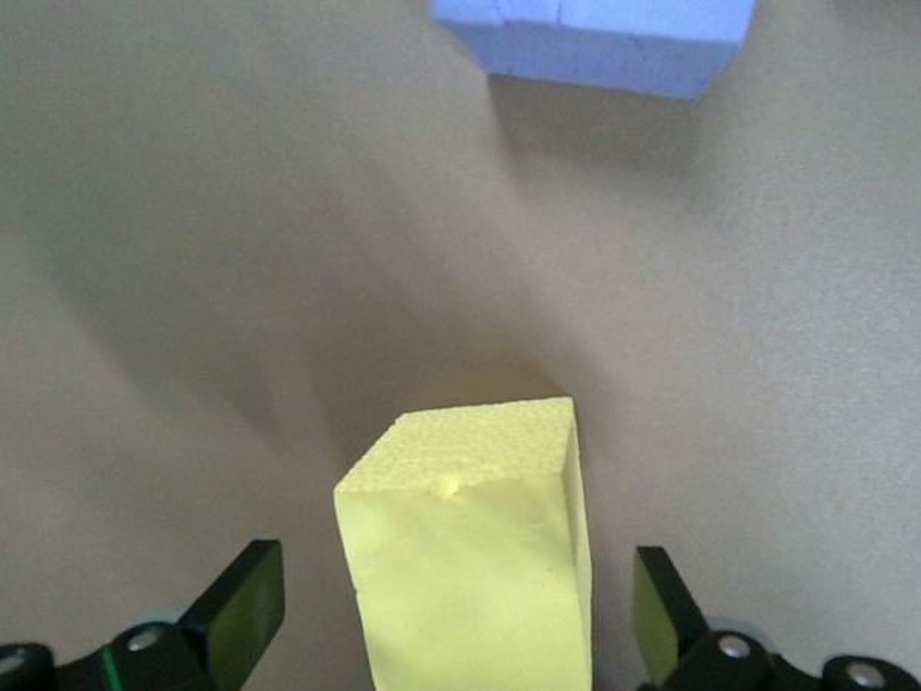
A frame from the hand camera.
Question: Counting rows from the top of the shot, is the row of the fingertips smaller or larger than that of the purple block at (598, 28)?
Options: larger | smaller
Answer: larger

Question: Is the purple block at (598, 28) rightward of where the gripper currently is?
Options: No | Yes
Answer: Yes

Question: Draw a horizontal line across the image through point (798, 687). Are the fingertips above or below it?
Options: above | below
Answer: above

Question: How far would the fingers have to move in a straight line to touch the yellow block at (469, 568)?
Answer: 1.9 centimeters

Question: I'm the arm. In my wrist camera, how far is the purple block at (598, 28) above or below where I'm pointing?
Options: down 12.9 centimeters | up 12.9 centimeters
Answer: up 12.9 centimeters

